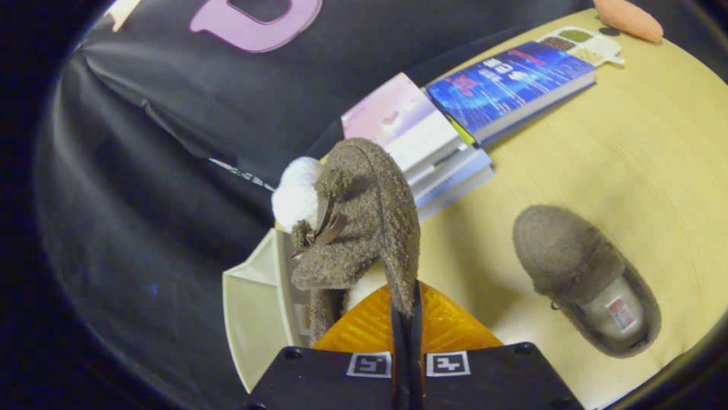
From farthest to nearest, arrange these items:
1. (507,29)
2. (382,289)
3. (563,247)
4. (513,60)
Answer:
1. (507,29)
2. (513,60)
3. (563,247)
4. (382,289)

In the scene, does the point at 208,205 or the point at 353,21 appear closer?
the point at 353,21

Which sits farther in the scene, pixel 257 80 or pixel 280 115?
pixel 280 115

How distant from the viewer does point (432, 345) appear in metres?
0.08

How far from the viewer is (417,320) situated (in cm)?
9.9

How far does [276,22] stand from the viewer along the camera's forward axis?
440mm

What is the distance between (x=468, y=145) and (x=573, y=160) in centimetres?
14.7

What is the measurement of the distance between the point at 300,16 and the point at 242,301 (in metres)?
0.71

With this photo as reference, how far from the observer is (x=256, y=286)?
0.40 metres

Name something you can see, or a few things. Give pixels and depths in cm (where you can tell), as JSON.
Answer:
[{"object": "fuzzy brown shoe", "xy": [364, 219]}, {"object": "small card", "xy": [586, 44], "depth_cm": 23.3}, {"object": "pale storage box", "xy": [257, 311], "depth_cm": 36.7}, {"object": "pale wooden table", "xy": [648, 158]}]

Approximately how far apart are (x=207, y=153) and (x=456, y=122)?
756mm

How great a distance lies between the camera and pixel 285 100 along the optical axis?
645 millimetres

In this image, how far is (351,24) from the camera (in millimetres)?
471

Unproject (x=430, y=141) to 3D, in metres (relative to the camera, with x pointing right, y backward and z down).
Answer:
(0.080, -0.291, -0.090)

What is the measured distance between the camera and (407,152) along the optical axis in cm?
30.9

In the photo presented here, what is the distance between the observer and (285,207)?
0.48 meters

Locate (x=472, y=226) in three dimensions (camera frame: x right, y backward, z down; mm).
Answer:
(142, -308, 34)

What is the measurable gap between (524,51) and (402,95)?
0.26 meters
